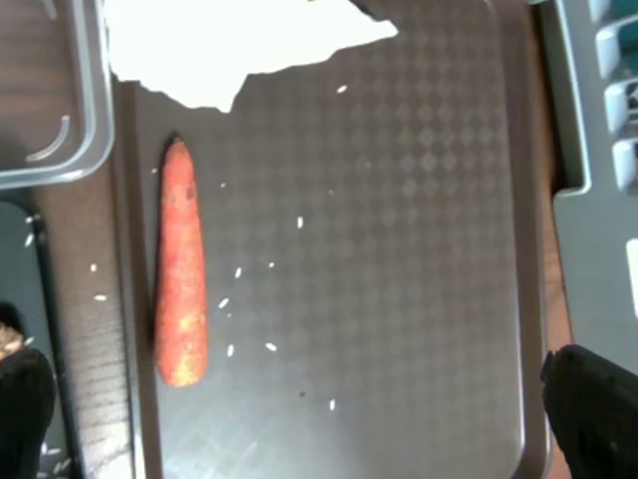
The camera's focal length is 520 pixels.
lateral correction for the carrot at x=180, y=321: left
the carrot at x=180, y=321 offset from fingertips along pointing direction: 15.2 centimeters
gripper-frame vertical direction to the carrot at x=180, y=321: down
